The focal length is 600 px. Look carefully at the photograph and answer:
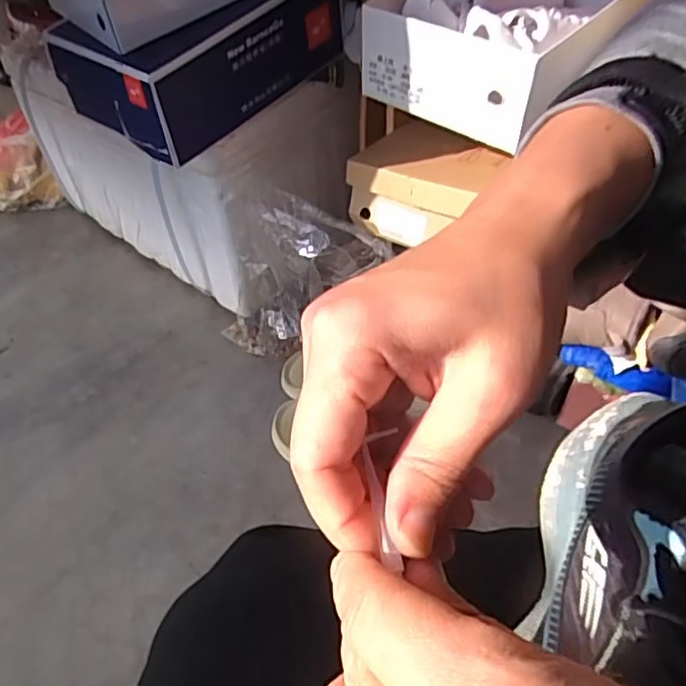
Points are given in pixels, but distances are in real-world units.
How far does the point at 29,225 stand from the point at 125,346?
0.418m

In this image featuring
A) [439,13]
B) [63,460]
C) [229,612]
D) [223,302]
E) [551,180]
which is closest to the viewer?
[551,180]

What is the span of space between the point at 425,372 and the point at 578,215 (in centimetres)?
7.4

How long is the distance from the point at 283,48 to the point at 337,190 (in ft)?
0.811

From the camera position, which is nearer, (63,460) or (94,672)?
(94,672)

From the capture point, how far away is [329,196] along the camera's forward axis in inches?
36.66

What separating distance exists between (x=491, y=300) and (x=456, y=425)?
1.47 inches

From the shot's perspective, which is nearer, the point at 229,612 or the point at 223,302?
the point at 229,612

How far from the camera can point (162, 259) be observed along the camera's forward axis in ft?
3.380

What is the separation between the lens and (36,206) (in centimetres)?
119.4

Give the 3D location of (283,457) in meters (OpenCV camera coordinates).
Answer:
(-0.085, 0.155, 0.817)

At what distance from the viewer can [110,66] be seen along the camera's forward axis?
24.81 inches

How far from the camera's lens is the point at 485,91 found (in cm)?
59.7

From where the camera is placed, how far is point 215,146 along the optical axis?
73.6cm

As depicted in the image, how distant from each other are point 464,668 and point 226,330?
895 millimetres

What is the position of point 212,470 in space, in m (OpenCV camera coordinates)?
(-0.183, 0.176, 0.815)

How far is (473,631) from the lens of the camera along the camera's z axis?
0.126 m

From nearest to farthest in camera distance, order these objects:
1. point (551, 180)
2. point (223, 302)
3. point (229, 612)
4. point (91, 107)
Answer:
point (551, 180) → point (229, 612) → point (91, 107) → point (223, 302)

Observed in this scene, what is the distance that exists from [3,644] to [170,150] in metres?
0.620

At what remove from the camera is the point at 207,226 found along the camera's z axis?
852mm

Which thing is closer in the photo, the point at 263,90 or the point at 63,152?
the point at 263,90

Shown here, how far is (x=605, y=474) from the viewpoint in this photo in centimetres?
29.7

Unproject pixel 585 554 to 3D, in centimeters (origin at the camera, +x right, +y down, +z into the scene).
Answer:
(10.4, 9.2, 28.2)
